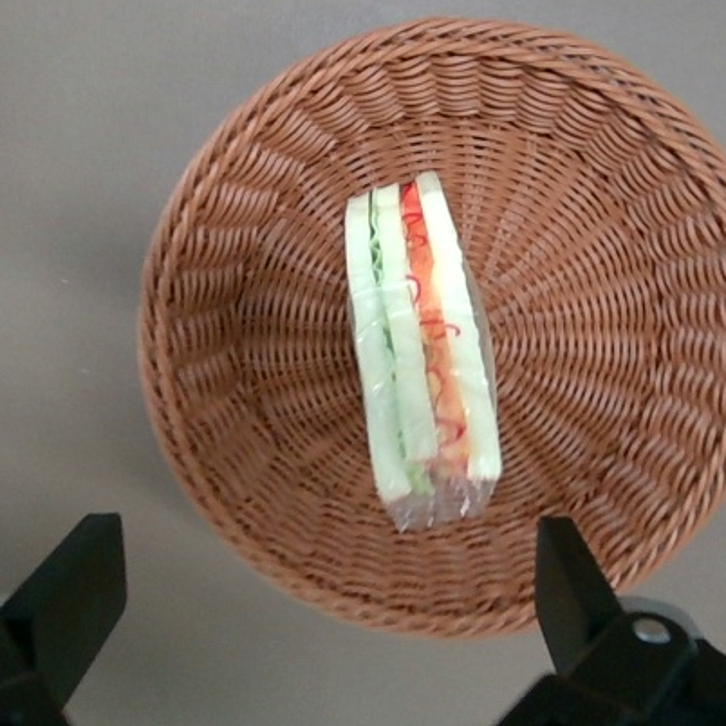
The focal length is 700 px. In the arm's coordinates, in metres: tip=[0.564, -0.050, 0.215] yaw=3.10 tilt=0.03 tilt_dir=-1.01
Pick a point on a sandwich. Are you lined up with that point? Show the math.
Sandwich: pixel (419, 356)
Where the gripper would land: (360, 393)
Gap right in the picture ≈ 0.023 m
Gap up in the picture ≈ 0.014 m
Picture right, in the arm's axes = (cos(yaw), sin(yaw)) = (cos(3.10), sin(3.10)) = (-0.999, 0.042)
Picture up, in the arm's axes = (-sin(yaw), cos(yaw)) = (-0.042, -0.999)
Move = gap right · picture right + gap up · picture up = 0.023 · (-0.999, 0.042) + 0.014 · (-0.042, -0.999) = (-0.024, -0.013) m
Goal = tip + move = (0.564, -0.050) + (-0.024, -0.013) = (0.540, -0.063) m
Length of the move = √((-0.024)² + (-0.013)²) = 0.027 m
Lined up (within 0.02 m)? 0.027 ≥ 0.02, so no
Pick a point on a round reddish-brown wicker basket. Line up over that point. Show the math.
Round reddish-brown wicker basket: pixel (618, 311)
Where the gripper would land: (360, 393)
Gap right in the picture ≈ 0.128 m
Gap up in the picture ≈ 0.017 m
Picture right, in the arm's axes = (cos(yaw), sin(yaw)) = (cos(3.10), sin(3.10)) = (-0.999, 0.042)
Picture up, in the arm's axes = (-sin(yaw), cos(yaw)) = (-0.042, -0.999)
Move = gap right · picture right + gap up · picture up = 0.128 · (-0.999, 0.042) + 0.017 · (-0.042, -0.999) = (-0.129, -0.012) m
Goal = tip + move = (0.564, -0.050) + (-0.129, -0.012) = (0.435, -0.062) m
Length of the move = √((-0.129)² + (-0.012)²) = 0.130 m
Lined up already (within 0.02 m)? 0.130 ≥ 0.02, so no
